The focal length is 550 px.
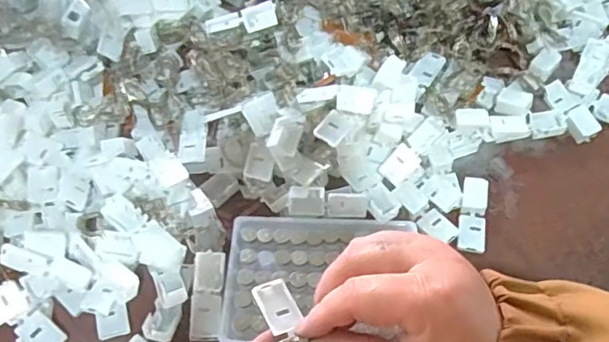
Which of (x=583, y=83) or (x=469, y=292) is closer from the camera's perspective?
(x=469, y=292)

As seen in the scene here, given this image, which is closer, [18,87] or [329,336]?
[329,336]

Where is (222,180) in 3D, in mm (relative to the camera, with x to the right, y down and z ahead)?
(-61, 8, 414)

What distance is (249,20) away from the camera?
43.2 centimetres

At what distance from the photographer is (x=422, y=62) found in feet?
1.43

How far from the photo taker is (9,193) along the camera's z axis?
0.40 m

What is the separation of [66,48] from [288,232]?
0.25 meters

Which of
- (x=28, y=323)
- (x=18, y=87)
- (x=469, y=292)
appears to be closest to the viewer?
(x=469, y=292)

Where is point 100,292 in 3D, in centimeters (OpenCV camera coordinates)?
(-13.5, 8.1, 36.5)

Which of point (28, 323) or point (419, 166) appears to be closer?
point (28, 323)

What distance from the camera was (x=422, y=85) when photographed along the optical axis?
0.43m

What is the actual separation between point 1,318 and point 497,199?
1.145ft

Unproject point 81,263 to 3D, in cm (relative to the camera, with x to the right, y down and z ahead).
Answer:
(-15.0, 6.3, 37.1)

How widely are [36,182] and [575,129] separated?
410mm

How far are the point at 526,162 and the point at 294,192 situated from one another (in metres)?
0.18

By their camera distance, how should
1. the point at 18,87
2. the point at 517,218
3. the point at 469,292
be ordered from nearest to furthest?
the point at 469,292, the point at 517,218, the point at 18,87

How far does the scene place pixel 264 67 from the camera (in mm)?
438

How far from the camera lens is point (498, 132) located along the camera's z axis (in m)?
0.42

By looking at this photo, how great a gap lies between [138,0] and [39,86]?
101 millimetres

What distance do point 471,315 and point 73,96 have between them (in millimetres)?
347

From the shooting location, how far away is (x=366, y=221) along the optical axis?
389 mm

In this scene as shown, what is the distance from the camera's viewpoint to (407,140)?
0.41 m

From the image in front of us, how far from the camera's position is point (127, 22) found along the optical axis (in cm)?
45.8
